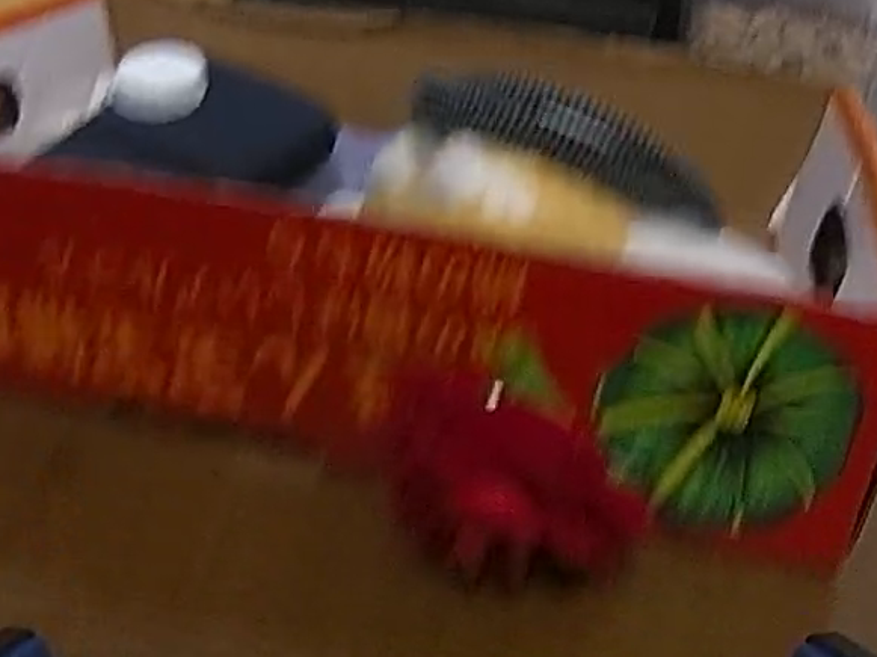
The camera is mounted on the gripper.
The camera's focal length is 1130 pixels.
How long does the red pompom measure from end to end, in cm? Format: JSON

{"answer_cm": 5.6}

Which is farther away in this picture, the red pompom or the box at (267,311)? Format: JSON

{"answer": "box"}

